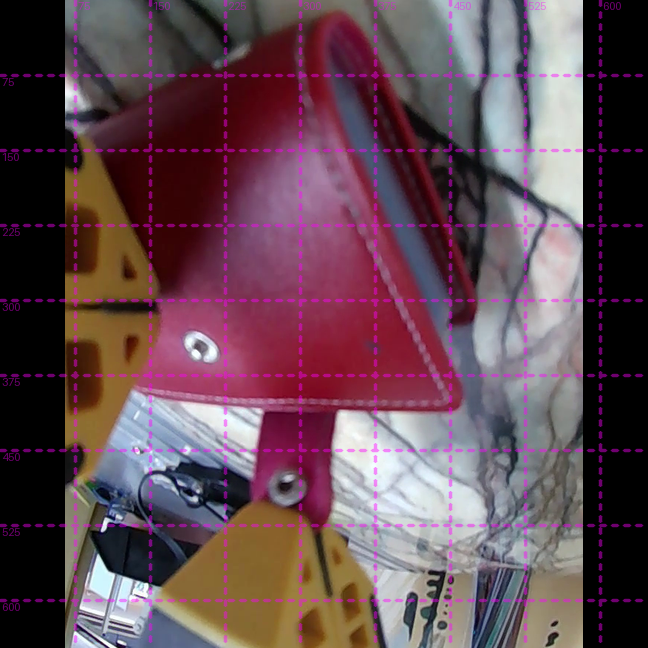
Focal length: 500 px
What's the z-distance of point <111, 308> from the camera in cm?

7.5 cm

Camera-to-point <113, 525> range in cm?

65.0 cm

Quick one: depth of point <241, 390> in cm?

11.0 cm

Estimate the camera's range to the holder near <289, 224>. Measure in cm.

6.9 cm

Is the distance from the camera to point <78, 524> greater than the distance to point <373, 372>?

yes

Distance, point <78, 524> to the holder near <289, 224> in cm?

352.4 cm

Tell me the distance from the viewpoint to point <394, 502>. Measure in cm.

27.7 cm

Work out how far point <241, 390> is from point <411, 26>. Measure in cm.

8.2 cm

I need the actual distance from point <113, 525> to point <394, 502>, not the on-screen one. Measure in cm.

56.0 cm

